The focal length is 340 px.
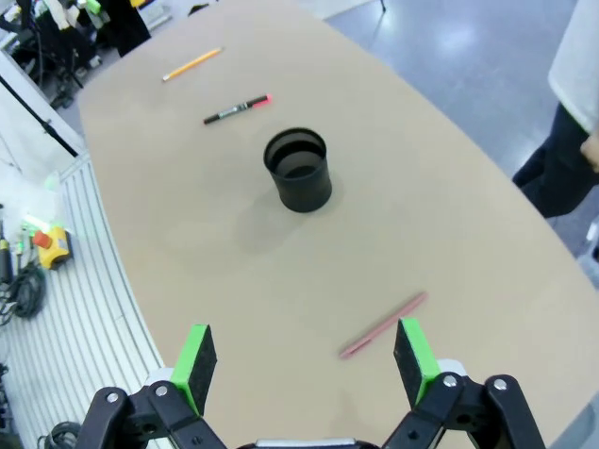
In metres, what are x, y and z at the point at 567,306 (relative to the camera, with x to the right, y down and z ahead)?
(0.397, 0.118, 0.385)

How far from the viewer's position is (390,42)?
1973 millimetres

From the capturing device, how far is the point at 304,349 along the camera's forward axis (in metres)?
0.432

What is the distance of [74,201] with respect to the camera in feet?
2.558

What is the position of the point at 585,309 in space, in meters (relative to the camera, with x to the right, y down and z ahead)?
(0.433, 0.126, 0.375)

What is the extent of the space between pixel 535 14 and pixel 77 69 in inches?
154.19

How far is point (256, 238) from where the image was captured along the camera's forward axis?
1.659 ft

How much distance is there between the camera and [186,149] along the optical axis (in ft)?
1.956

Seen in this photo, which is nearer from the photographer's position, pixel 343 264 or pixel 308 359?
pixel 308 359

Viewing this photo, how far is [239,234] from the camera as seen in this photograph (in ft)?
1.682

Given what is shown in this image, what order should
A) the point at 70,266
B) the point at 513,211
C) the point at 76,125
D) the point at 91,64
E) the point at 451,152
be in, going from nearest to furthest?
the point at 513,211 → the point at 451,152 → the point at 70,266 → the point at 76,125 → the point at 91,64

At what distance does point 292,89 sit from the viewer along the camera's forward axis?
2.014 feet

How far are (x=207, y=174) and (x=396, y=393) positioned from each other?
1.480 ft

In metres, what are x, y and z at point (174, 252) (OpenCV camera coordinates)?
(-0.200, 0.044, 0.519)

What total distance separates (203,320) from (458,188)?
0.431 meters

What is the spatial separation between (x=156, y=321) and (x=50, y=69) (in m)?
3.277

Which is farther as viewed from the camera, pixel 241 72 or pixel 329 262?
pixel 241 72

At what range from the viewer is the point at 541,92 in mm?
1662

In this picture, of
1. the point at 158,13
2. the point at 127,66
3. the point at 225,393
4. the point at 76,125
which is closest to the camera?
the point at 225,393

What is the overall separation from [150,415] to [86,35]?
3.295 m

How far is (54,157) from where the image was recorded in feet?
5.055

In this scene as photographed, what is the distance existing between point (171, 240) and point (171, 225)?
0.025 m

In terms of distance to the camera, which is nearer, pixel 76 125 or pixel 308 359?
pixel 308 359
